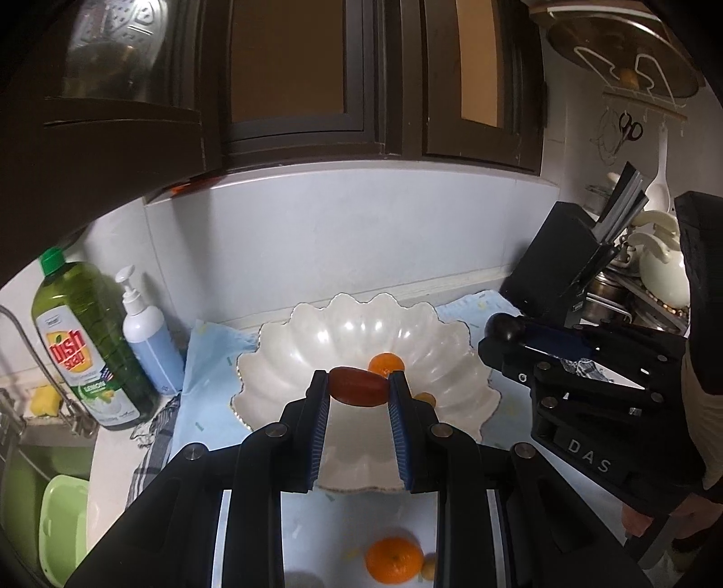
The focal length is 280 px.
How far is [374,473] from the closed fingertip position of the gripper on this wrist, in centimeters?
14.5

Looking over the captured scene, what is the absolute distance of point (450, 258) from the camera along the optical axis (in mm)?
461

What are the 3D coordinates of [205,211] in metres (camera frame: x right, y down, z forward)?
(-0.182, -0.114, 0.282)

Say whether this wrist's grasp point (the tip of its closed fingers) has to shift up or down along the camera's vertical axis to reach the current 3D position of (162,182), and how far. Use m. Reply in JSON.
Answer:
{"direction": "up", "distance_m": 0.133}

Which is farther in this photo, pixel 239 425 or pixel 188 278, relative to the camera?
pixel 188 278

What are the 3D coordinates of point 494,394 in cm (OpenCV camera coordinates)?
(13.7, 8.7, 24.6)

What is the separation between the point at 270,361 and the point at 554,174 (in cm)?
70.9

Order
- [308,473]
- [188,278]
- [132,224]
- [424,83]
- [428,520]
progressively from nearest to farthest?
[308,473] → [428,520] → [132,224] → [188,278] → [424,83]

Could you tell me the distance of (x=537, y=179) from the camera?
18.96 inches

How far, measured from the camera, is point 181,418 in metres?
0.277

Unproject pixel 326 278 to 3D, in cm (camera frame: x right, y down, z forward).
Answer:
(-4.6, -4.1, 39.4)

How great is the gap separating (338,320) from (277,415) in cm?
16.3

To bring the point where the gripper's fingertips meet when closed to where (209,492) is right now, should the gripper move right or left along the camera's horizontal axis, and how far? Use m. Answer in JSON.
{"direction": "left", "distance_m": 0.040}

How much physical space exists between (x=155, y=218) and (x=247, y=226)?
0.123 metres

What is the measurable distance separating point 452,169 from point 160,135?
1.299ft

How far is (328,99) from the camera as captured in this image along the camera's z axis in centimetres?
38.4

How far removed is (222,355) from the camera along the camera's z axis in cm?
35.7

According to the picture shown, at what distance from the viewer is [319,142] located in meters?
0.413

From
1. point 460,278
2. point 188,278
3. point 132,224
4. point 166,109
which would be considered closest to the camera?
point 166,109

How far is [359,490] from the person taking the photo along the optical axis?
0.177 meters

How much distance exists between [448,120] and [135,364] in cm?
60.5

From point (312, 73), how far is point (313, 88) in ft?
0.104

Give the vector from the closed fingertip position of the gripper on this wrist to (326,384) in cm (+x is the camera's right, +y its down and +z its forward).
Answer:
(-1.3, -0.3, -2.0)

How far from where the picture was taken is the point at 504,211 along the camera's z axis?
0.451m

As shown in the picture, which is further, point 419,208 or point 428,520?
point 419,208

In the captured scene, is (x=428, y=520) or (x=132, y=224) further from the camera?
(x=132, y=224)

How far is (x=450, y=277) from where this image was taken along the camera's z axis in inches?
19.05
